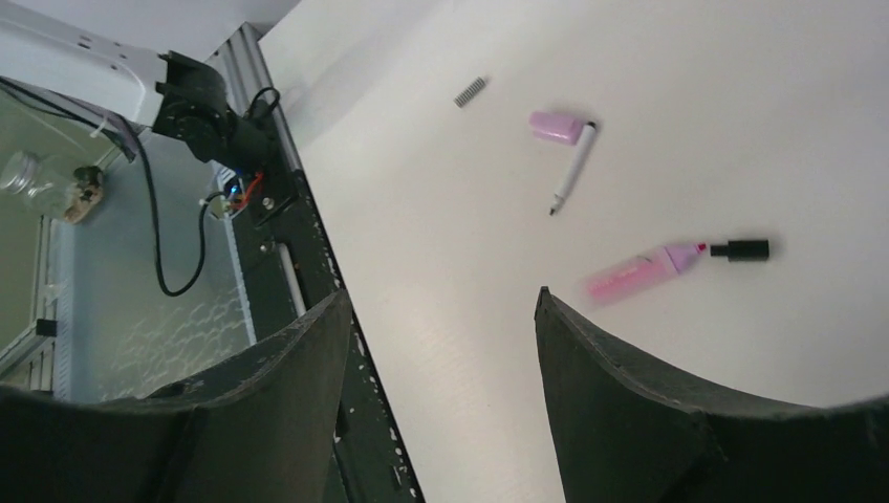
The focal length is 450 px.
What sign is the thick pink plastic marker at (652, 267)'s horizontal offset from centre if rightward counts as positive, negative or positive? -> Positive.
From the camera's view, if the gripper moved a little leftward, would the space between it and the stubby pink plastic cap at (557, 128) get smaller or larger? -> Larger.
